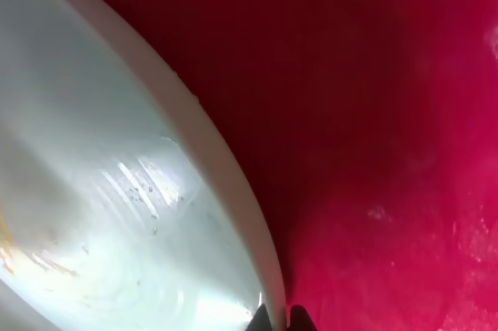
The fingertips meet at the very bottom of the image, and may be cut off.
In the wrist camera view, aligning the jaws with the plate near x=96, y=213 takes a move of 6.1 cm left and 1.4 cm up.
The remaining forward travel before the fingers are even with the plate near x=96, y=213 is 3.3 cm.
